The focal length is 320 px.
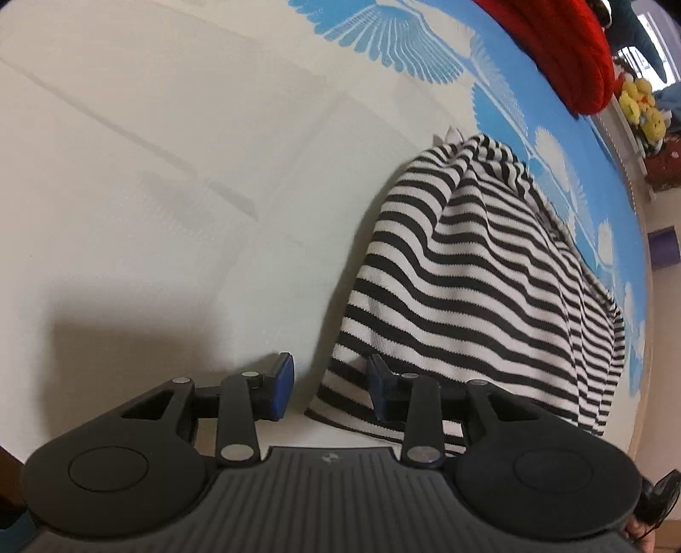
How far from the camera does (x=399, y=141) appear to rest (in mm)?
243

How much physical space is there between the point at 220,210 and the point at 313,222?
59 mm

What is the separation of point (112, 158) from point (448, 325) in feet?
0.75

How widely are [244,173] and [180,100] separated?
0.07 m

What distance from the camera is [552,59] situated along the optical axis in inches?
19.06

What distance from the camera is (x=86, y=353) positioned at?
0.418 ft

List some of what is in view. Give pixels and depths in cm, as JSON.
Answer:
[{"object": "bed sheet", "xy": [170, 170], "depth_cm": 15.9}, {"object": "black-and-white striped garment", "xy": [468, 272], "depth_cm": 19.3}]

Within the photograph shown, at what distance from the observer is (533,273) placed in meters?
0.22

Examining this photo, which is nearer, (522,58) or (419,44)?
(419,44)

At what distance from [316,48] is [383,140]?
105 millimetres

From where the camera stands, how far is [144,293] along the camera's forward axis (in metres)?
0.15

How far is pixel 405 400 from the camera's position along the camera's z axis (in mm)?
97

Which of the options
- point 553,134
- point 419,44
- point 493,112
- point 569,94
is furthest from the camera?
point 569,94

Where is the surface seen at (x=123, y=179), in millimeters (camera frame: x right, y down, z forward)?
(-121, -61, 145)

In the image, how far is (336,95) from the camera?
220 millimetres

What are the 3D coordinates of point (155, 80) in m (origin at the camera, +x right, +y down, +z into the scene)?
(-0.121, -0.138, 0.155)

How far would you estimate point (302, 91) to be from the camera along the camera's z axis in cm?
20.6

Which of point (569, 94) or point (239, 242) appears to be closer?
point (239, 242)
